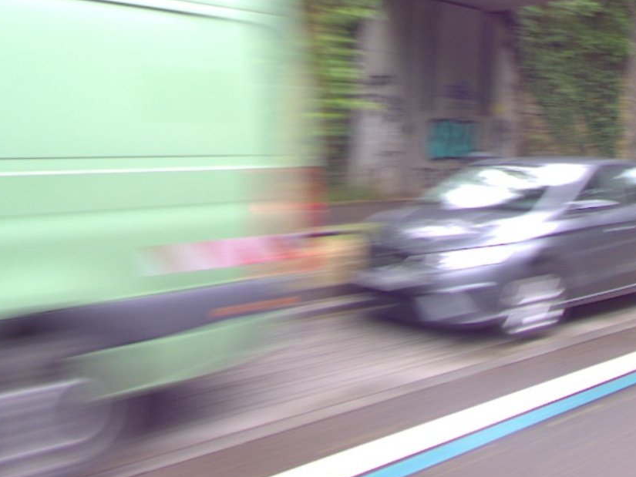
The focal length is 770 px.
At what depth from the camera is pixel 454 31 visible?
16.8 metres

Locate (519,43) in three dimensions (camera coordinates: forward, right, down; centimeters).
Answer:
(1871, 510, -472)

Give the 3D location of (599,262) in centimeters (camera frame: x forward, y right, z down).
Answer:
(652, 242, 20)

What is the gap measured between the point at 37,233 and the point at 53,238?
69mm

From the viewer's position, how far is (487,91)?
18.0m

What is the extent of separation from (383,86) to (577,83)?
8.34 metres

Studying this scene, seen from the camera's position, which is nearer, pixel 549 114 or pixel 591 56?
pixel 549 114

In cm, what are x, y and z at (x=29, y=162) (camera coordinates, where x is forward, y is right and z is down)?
(333, -123, -32)

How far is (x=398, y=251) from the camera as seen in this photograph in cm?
626

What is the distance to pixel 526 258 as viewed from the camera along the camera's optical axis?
644cm

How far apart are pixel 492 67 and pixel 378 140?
386 centimetres

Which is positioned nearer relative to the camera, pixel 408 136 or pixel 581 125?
pixel 408 136

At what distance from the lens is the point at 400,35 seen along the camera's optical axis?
16.3 metres

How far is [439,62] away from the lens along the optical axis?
1672 cm

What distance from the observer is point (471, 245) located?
5927 mm

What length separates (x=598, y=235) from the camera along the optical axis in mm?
6518

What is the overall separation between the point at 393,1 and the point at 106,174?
1350 cm

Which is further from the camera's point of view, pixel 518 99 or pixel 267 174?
pixel 518 99

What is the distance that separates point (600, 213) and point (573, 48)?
16115 millimetres

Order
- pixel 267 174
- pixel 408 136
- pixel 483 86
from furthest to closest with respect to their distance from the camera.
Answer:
pixel 483 86 > pixel 408 136 > pixel 267 174

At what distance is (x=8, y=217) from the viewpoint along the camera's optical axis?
3.25 meters

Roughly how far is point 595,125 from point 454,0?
760 centimetres

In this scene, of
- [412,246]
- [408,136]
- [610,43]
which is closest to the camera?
[412,246]
